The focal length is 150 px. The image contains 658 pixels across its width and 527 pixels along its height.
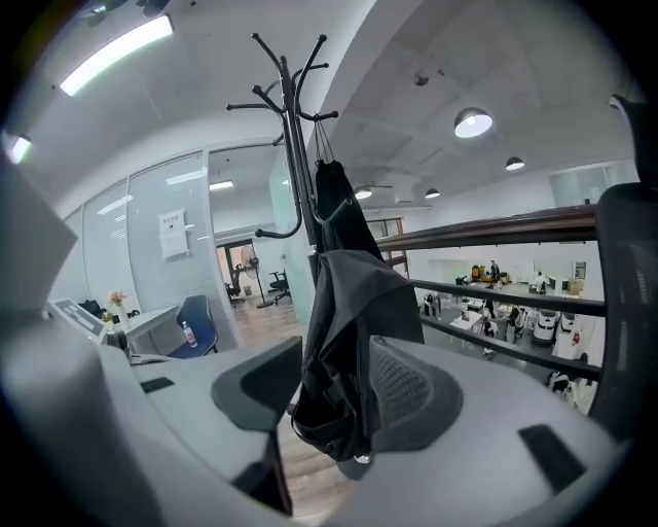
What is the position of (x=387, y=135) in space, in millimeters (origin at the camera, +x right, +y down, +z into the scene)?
(1127, -2672, 2675)

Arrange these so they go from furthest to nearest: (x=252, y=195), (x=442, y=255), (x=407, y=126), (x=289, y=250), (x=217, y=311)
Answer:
(x=442, y=255), (x=252, y=195), (x=407, y=126), (x=289, y=250), (x=217, y=311)

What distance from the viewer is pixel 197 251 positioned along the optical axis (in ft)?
4.078

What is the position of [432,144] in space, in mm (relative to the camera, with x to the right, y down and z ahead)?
(2351, -2794, 2833)

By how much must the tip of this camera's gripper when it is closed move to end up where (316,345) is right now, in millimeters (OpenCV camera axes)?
(-19, 71, 107)

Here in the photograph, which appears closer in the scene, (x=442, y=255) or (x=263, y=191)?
(x=263, y=191)

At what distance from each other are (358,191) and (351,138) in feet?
4.285

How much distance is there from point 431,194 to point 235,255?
605.7cm

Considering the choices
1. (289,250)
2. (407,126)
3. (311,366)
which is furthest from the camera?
(407,126)

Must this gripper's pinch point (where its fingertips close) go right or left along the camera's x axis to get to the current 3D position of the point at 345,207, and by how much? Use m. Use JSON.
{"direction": "right", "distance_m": 0.028}

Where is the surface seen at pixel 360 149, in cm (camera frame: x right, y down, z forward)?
(61.7, -260.1, 314.8)

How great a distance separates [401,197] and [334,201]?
4654 millimetres

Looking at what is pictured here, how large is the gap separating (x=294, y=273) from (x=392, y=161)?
390.0 cm

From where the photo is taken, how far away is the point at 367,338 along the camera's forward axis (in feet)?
0.648

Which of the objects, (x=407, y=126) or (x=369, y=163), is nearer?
(x=407, y=126)

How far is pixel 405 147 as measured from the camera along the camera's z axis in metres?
3.069

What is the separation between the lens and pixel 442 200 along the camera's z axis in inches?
169.81

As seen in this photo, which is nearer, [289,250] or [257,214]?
[289,250]

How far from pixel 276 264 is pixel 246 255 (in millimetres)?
775

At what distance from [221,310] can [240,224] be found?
287.2cm

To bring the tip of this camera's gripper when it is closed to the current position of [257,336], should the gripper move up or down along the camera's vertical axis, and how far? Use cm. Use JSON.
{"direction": "down", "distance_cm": 100.4}

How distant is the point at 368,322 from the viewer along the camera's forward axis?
0.203m

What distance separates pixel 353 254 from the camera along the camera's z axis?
27.3 cm

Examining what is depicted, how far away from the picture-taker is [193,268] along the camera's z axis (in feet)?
4.038

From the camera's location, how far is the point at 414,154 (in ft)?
10.884

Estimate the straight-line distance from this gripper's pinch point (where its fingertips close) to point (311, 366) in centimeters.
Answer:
15.1

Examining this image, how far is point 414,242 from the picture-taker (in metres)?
0.599
